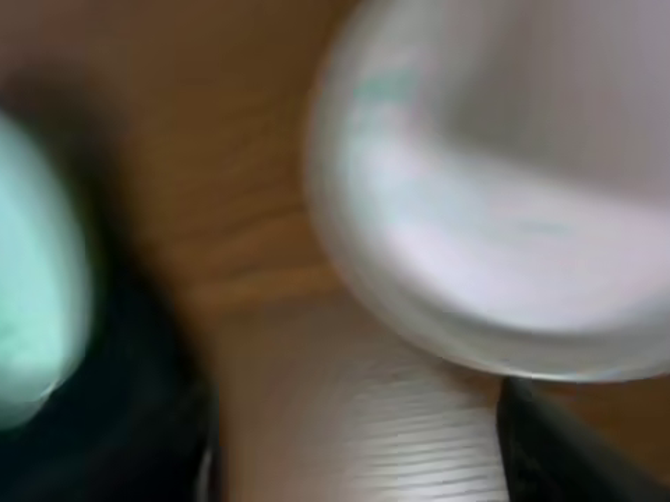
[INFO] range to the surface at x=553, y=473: 0.067 m
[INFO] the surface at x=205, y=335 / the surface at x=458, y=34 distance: 0.204 m
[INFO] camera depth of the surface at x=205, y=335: 0.260 m
